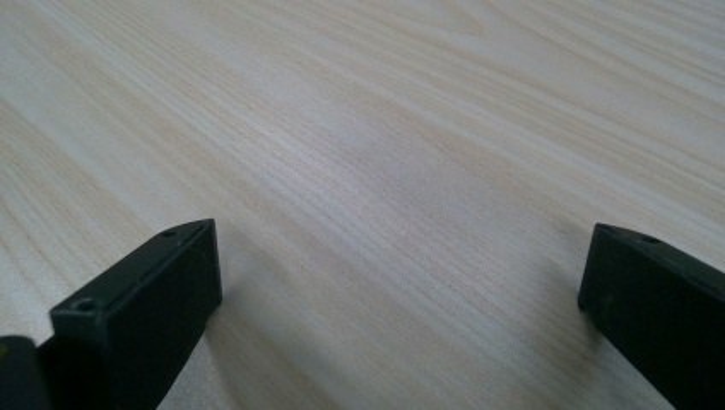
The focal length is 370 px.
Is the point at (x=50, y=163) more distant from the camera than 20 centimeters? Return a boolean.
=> False
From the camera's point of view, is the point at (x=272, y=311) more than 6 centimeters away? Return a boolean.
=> True
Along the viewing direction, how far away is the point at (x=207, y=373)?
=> Approx. 8.9 centimeters
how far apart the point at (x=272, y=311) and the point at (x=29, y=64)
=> Approx. 13.3 centimeters
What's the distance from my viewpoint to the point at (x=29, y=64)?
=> Approx. 13.6 centimeters
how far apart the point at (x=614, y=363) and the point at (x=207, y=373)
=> Approx. 9.8 centimeters
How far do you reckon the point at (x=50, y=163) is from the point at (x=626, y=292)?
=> Approx. 16.0 centimeters
